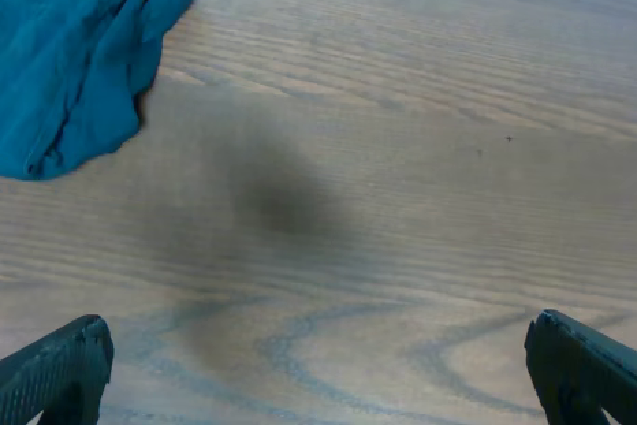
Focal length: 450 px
From the fingertips, how far forward (along the gripper axis) is the navy cloth near (26, 15)?
(1) 58.0 inches
(2) 12.0 inches
(3) 34.3 inches
(4) 20.3 inches
Answer: (2) 12.0 inches
Need to align with the navy cloth near (26, 15): what's my horizontal and vertical correction?
(1) 9.3 inches right, then 1.4 inches down
(2) 9.3 inches left, then 1.4 inches down
(3) 9.3 inches right, then 1.4 inches up
(4) 9.3 inches left, then 1.4 inches up
Answer: (4) 9.3 inches left, then 1.4 inches up
